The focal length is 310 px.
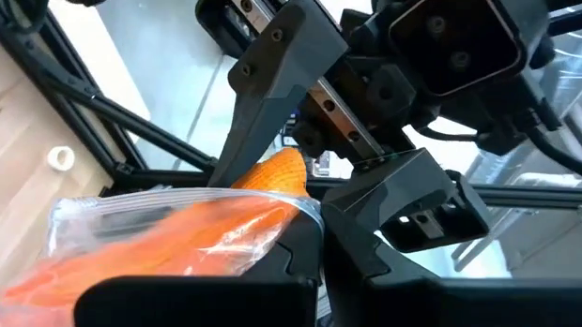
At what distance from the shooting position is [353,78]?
0.468ft

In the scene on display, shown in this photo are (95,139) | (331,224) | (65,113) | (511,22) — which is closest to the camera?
(331,224)

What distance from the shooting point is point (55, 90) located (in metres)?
0.40

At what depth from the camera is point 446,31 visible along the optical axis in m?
0.13

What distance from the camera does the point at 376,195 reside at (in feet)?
0.39

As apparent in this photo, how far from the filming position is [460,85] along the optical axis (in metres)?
0.14

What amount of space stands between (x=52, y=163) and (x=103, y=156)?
8.6 centimetres

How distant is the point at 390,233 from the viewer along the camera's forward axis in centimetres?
17.4

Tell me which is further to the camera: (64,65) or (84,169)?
(84,169)

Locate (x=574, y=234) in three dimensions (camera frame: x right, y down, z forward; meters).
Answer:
(2.372, 0.598, 2.500)

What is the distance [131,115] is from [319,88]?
365mm

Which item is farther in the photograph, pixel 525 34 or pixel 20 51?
pixel 20 51

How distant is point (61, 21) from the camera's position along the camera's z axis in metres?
0.40

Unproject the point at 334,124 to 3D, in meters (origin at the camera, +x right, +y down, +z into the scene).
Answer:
(0.022, -0.020, 0.153)

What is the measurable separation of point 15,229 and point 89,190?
0.12 meters

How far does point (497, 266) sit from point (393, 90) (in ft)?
12.76

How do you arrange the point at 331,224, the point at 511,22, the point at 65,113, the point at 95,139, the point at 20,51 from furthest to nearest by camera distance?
the point at 95,139 > the point at 65,113 > the point at 20,51 > the point at 511,22 > the point at 331,224

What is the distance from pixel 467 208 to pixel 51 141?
1.611 feet

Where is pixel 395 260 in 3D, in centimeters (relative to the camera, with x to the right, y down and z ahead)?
(2.2, 2.1, 6.4)

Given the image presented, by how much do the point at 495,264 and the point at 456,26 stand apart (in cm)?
389.4

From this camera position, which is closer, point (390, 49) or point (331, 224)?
point (331, 224)

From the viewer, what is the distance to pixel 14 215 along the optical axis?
36.7 centimetres

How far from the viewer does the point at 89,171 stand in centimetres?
48.1
